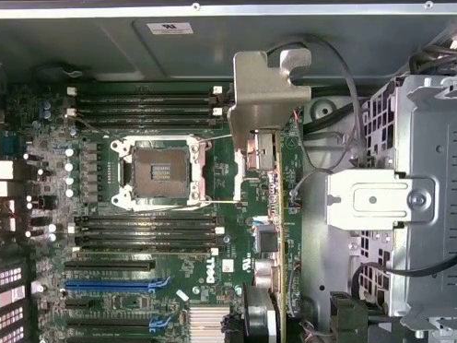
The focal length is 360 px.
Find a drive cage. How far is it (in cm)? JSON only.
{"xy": [447, 182], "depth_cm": 28.5}
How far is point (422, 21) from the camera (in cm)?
23.2
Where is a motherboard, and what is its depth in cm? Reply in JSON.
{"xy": [134, 237], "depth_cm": 37.2}
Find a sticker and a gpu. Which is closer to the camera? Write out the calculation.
Sticker: pixel (169, 28), depth ≈ 25.5 cm
Gpu: pixel (263, 321), depth ≈ 13.6 cm
Comparison: 13.6 < 25.5
Answer: gpu
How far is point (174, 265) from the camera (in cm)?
37.6
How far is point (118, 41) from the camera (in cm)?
27.5
